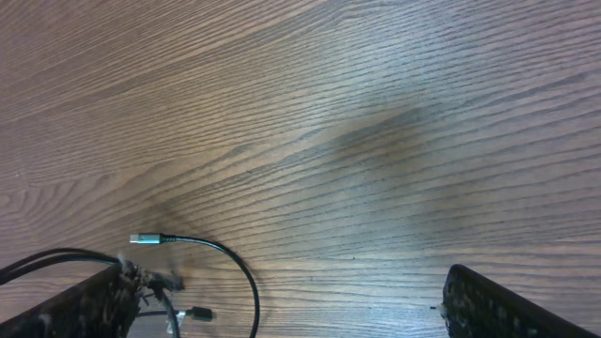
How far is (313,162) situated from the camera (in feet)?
0.901

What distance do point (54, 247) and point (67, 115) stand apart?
0.183 m

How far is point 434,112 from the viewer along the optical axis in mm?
238

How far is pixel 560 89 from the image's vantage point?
0.212 m

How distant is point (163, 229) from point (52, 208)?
175mm

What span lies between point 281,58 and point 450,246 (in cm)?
21.5

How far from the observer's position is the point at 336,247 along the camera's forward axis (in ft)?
0.929

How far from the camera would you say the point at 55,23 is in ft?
1.096

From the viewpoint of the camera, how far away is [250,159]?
29.3cm

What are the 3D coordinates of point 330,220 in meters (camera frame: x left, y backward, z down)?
(-0.030, -0.280, 0.048)

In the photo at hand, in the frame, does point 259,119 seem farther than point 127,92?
No

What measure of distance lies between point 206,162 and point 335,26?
17.6 cm

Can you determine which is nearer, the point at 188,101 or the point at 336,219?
the point at 336,219

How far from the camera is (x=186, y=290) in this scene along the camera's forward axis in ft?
1.139

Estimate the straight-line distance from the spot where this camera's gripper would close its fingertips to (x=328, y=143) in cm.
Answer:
18.4

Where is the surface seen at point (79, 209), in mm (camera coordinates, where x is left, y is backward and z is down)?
(272, -376, 53)

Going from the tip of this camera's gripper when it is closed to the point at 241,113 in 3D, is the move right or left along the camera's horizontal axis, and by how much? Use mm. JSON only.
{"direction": "left", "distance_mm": 52}

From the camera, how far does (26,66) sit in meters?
0.358

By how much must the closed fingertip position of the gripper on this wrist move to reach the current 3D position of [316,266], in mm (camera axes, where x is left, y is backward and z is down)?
(-19, -198, 60)

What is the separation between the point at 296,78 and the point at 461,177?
159mm

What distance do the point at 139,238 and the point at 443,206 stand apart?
0.320 m

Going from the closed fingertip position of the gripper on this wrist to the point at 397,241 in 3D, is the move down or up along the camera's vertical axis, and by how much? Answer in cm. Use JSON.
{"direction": "down", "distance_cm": 3.0}

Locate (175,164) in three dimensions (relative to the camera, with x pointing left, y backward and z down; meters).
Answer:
(0.129, -0.320, -0.003)

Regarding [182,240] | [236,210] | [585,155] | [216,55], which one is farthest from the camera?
[182,240]

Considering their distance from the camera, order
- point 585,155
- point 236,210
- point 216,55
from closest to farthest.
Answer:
point 585,155 < point 216,55 < point 236,210

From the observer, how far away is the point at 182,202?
1.070 ft

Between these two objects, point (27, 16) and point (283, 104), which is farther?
point (27, 16)
